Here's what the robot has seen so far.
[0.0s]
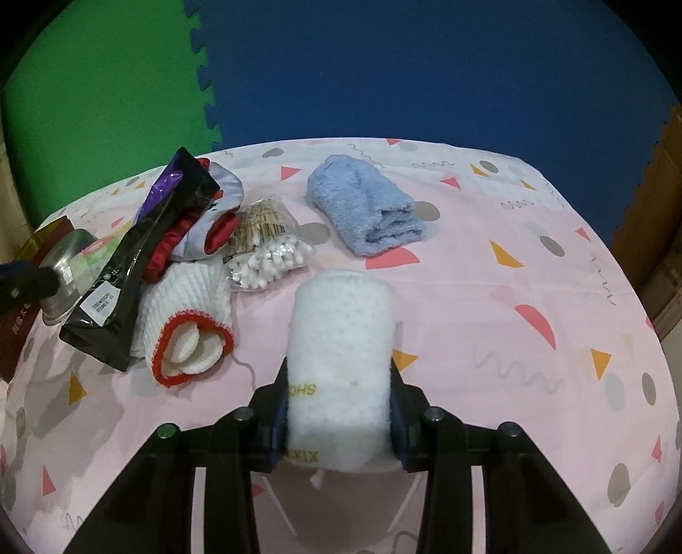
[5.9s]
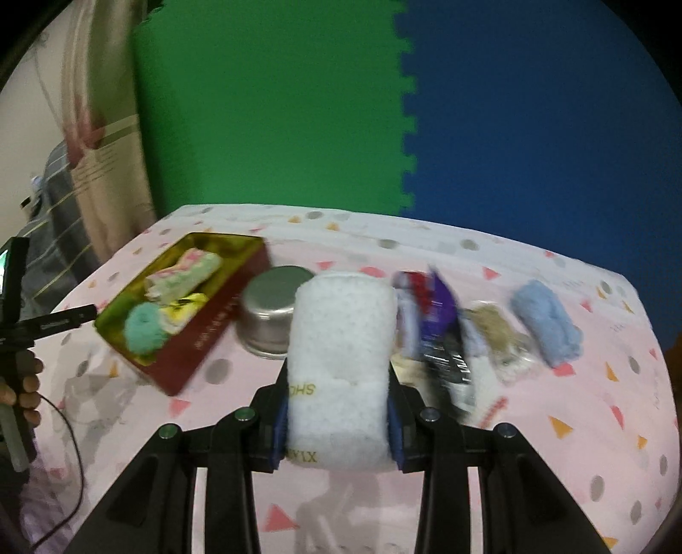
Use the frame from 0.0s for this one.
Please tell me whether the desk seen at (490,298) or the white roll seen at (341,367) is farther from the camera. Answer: The desk, I'd say.
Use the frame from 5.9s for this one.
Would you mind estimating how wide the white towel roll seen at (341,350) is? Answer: Maybe 1.5 inches.
